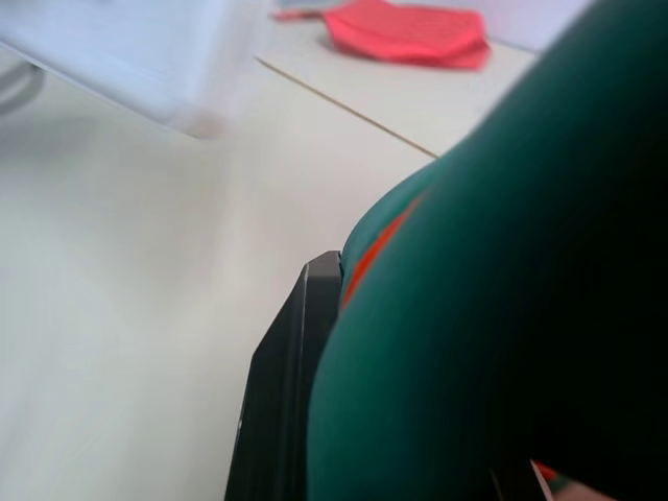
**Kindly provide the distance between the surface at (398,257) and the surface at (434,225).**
0.7 cm.

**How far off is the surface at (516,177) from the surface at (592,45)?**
1.9 cm.

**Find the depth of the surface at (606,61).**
5.1 cm.

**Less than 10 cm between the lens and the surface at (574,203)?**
Yes.

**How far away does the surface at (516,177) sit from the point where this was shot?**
5.4 cm.

